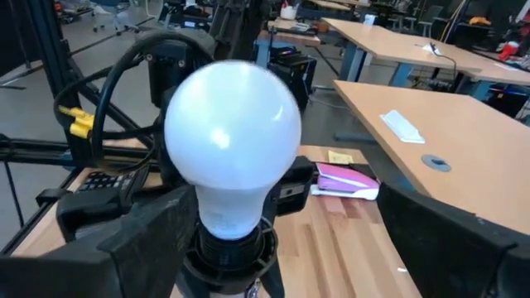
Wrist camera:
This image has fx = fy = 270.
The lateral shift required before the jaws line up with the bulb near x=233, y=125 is 2.3 centimeters left.
